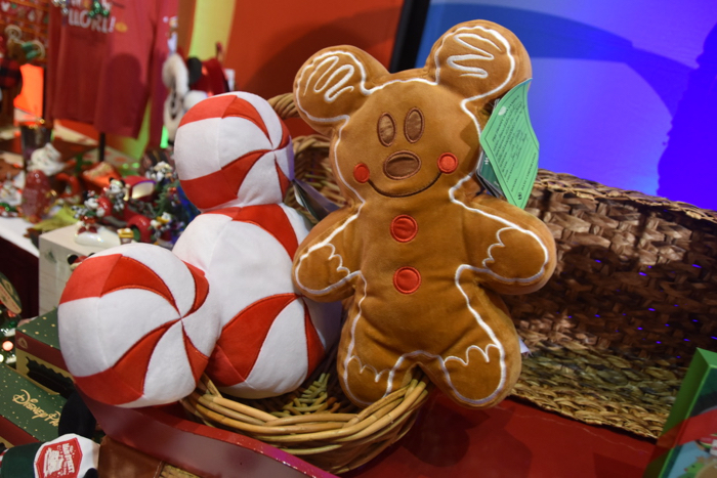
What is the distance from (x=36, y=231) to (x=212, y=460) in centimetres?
97

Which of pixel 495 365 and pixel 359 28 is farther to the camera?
pixel 359 28

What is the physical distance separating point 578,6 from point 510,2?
134 millimetres

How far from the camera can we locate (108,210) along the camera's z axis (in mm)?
1175

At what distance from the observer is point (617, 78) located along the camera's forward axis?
93 cm

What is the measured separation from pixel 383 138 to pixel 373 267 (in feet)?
0.53

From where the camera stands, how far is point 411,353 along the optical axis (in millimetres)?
606

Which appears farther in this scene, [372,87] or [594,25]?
[594,25]

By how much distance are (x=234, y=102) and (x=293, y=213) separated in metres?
0.19

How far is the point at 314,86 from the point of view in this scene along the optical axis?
62 cm

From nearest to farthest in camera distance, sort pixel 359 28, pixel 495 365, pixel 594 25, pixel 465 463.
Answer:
1. pixel 495 365
2. pixel 465 463
3. pixel 594 25
4. pixel 359 28

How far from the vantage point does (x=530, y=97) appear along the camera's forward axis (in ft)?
3.32

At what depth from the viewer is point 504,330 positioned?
568 mm

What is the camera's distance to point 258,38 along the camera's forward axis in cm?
132

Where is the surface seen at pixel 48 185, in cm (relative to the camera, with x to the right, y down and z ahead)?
(-86, -15, 130)

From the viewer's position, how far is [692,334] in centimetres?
78

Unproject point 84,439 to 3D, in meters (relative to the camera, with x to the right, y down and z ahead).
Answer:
(-0.37, 0.27, 0.64)

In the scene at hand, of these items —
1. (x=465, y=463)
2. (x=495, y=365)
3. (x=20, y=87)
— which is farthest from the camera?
(x=20, y=87)

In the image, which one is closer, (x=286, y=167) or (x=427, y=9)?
(x=286, y=167)

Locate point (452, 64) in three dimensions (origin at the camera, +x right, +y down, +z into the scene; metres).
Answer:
(0.11, -0.20, 0.54)

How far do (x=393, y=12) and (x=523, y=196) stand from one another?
0.68 metres

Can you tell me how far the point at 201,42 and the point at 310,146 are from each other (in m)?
0.93

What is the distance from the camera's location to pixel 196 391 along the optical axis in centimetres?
58
